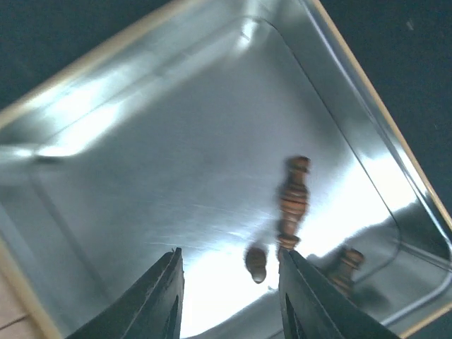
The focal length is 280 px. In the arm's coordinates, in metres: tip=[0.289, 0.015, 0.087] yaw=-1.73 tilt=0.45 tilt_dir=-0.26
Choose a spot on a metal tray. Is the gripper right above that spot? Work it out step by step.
Metal tray: pixel (152, 148)
Going straight down, the gripper lands at: (224, 222)
Gap right in the picture ~ -0.045 m
Gap up in the picture ~ 0.046 m
Picture right, in the arm's axes = (cos(yaw), sin(yaw)) = (cos(-1.73), sin(-1.73)) = (-0.159, -0.987)
Picture up, in the arm's axes = (-sin(yaw), cos(yaw)) = (0.987, -0.159)
Move = gap right * picture right + gap up * picture up = -0.045 * (-0.159, -0.987) + 0.046 * (0.987, -0.159) = (0.053, 0.037) m
Target = tip + move = (0.289, 0.015) + (0.053, 0.037) = (0.342, 0.052) m
Length of the move = sqrt(0.053**2 + 0.037**2) = 0.065 m
Lined up (within 0.02 m)? 0.065 >= 0.02, so no
